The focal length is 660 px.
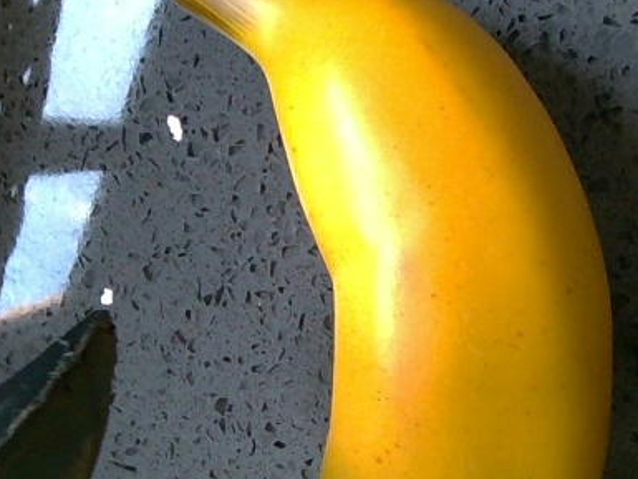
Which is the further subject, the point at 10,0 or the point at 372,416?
the point at 10,0

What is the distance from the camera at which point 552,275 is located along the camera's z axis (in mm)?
77

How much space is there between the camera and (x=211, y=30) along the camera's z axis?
12.2 centimetres

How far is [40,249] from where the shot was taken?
0.140 metres

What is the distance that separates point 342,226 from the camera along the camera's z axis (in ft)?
0.281

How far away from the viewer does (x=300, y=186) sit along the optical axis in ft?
0.304

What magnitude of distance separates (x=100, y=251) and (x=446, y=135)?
0.275 feet

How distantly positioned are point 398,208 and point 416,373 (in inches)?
0.78

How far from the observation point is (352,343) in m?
0.086

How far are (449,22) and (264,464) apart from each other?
0.088 m

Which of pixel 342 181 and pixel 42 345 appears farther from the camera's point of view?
pixel 42 345

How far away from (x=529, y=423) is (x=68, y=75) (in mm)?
109

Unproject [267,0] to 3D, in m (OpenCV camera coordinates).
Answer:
(-0.008, -0.036, 0.096)

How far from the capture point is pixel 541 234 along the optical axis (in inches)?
3.06

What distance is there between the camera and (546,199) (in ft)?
0.259

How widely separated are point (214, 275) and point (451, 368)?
6.2cm

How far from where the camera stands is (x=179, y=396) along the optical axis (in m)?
0.134

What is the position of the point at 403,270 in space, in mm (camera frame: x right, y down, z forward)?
(10, 4, 80)

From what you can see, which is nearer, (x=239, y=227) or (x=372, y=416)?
(x=372, y=416)

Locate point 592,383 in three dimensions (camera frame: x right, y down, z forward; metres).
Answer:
(0.032, 0.017, 0.078)
